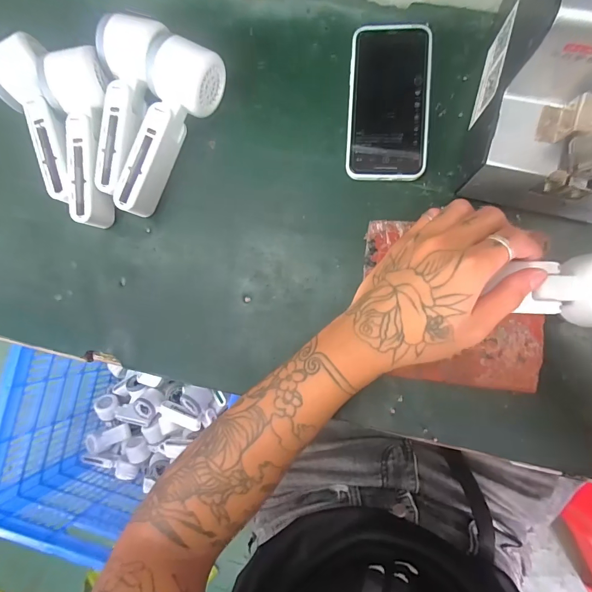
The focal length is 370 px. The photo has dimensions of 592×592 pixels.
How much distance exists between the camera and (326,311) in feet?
1.19

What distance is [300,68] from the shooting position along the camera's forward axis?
373 mm

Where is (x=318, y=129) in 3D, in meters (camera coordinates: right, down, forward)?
(0.022, -0.163, 0.365)

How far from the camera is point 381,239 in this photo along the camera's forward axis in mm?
316

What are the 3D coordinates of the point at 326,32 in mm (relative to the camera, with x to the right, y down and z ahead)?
(30, -260, 368)

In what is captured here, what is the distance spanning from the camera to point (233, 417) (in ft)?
0.98

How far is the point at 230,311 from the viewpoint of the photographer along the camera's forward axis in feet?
1.21

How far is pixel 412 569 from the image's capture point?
0.35 m

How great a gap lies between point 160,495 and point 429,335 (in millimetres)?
240

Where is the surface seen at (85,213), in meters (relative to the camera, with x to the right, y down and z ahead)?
(-0.200, -0.078, 0.354)

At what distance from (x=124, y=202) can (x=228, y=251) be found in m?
0.11

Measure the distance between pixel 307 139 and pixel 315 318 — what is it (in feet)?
0.58

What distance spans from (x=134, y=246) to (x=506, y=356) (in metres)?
0.36

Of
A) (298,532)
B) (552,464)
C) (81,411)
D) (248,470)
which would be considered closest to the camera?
(248,470)

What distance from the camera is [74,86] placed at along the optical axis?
0.35 meters

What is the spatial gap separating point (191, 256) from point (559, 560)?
1.22m

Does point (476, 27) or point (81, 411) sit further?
point (81, 411)

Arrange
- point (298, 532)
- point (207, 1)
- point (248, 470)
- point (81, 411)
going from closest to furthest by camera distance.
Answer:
point (248, 470) < point (207, 1) < point (298, 532) < point (81, 411)

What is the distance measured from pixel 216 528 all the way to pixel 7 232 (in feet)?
1.24

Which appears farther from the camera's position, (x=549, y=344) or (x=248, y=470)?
(x=549, y=344)

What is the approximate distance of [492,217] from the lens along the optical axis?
10.40 inches

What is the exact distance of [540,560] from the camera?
977 mm
